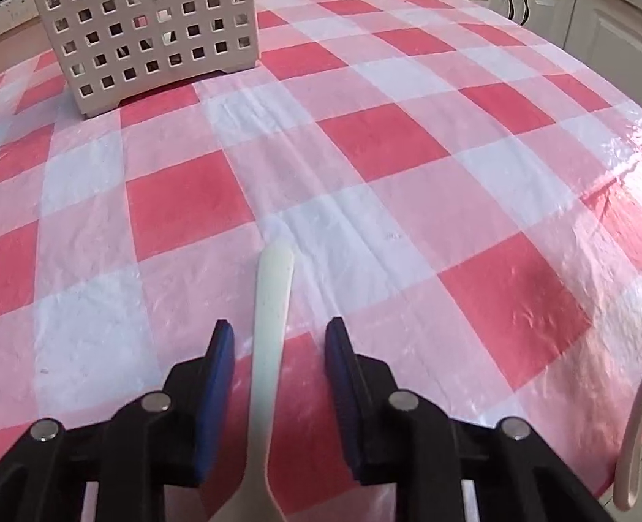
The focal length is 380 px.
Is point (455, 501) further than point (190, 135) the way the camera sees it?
No

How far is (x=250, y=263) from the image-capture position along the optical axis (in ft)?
0.500

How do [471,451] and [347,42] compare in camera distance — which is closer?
[471,451]

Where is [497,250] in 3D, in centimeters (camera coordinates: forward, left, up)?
(15.7, -7.9, 0.4)

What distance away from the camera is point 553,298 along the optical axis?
0.469 feet

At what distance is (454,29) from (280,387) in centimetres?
37.1

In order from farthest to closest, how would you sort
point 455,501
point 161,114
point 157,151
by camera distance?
point 161,114 → point 157,151 → point 455,501

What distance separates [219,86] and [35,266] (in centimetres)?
17.0

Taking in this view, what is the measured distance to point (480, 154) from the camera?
0.195m

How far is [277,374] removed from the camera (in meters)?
0.125

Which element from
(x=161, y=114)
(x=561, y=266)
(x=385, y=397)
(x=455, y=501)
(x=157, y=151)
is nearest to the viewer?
(x=455, y=501)

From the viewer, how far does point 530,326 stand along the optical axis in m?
0.136

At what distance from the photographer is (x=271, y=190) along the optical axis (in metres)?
0.176

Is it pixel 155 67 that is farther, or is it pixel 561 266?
pixel 155 67

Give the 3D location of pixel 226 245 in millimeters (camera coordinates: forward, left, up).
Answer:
(157, 40, 7)

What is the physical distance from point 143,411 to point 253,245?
9.5 cm

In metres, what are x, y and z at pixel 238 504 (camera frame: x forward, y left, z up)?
(0.097, 0.023, -0.076)

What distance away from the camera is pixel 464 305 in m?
0.142

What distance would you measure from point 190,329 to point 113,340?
33 mm

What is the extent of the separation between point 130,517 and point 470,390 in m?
0.114

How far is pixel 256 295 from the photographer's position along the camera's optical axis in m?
0.142

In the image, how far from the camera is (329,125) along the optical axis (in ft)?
0.681

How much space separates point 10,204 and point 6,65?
347 mm
